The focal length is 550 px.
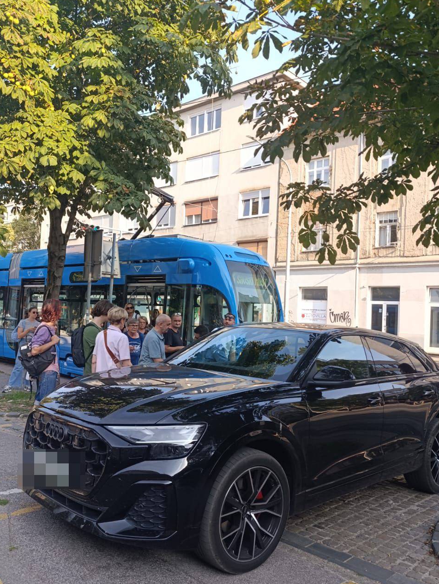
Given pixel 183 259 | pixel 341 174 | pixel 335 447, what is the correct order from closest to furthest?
pixel 335 447
pixel 183 259
pixel 341 174

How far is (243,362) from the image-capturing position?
4614 mm

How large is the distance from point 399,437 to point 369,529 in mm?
889

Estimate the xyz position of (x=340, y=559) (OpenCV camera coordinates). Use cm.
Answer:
(85, 188, 388)

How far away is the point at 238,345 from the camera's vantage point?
4865 mm

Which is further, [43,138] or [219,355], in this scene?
[43,138]

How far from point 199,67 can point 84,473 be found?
9.48 metres

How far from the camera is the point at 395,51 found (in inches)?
157

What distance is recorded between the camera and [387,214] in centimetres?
2719

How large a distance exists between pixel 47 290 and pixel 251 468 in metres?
8.69

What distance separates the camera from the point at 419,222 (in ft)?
19.8

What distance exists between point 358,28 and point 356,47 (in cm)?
77

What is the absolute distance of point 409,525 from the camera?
465 centimetres

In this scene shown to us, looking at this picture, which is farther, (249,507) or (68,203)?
(68,203)

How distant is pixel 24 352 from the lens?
7419 mm

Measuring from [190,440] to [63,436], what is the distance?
35.9 inches

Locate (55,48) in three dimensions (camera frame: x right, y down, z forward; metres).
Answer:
(-2.90, -4.30, 9.80)

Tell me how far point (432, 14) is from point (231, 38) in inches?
66.8

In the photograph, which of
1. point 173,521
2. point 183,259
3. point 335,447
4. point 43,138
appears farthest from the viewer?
point 183,259

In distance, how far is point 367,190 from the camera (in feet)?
19.1

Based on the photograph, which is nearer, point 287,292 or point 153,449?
point 153,449

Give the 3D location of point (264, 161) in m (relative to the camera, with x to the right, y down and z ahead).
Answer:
(0.41, -1.17, 5.02)

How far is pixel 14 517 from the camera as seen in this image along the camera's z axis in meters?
4.21
